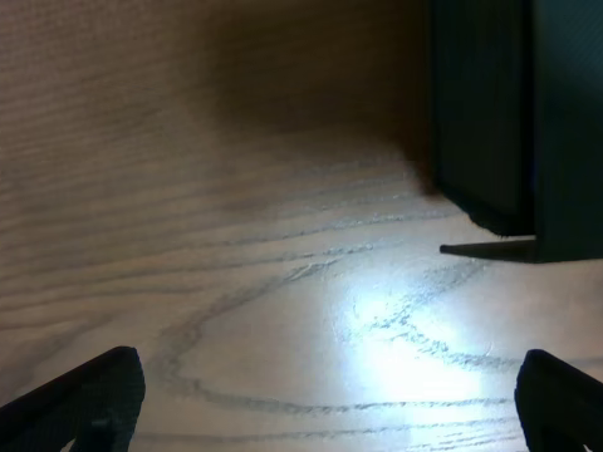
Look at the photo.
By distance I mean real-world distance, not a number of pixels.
Operator: How much is the distance from the spot at 308,99 to the spot at 162,353? Write numbers in words.
Robot: Thirteen centimetres.
Operator: I'm wondering how far the spot at 24,414 is from the spot at 579,79. Write numbers in words.
Robot: Eleven centimetres.
Operator: Give the 3D distance separating the spot at 282,409 and the spot at 582,376. Write numbers in words.
Robot: Fifteen centimetres.
